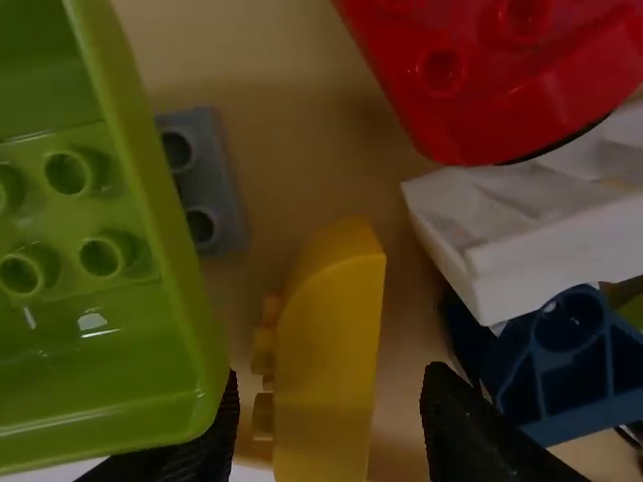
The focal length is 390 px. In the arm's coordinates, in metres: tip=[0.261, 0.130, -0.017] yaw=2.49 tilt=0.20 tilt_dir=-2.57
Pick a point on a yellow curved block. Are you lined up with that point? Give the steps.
Yellow curved block: at (333, 352)
Spot straight below the gripper: (332, 387)
Gap right in the picture ≈ -0.001 m
Gap up in the picture ≈ 0.017 m
Picture right, in the arm's axes = (cos(yaw), sin(yaw)) = (cos(2.49), sin(2.49)) = (-0.795, 0.606)
Picture up, in the arm's axes = (-sin(yaw), cos(yaw)) = (-0.606, -0.795)
Move = gap right * picture right + gap up * picture up = -0.001 * (-0.795, 0.606) + 0.017 * (-0.606, -0.795) = (-0.010, -0.014) m
New position = tip + move = (0.261, 0.130) + (-0.010, -0.014) = (0.251, 0.116) m
Distance to move = sqrt((-0.010)^2 + (-0.014)^2) = 0.017 m
Lined up (within 0.02 m)? 0.017 < 0.02, so yes
